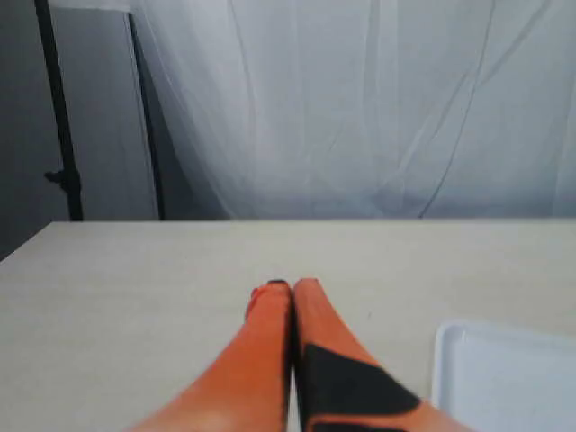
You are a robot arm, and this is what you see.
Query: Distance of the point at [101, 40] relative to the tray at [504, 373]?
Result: 75.4 cm
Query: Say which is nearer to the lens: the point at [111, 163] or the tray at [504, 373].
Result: The tray at [504, 373]
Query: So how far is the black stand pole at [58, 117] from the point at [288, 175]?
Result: 39.9 cm
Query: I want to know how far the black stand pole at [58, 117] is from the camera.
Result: 75.4 cm
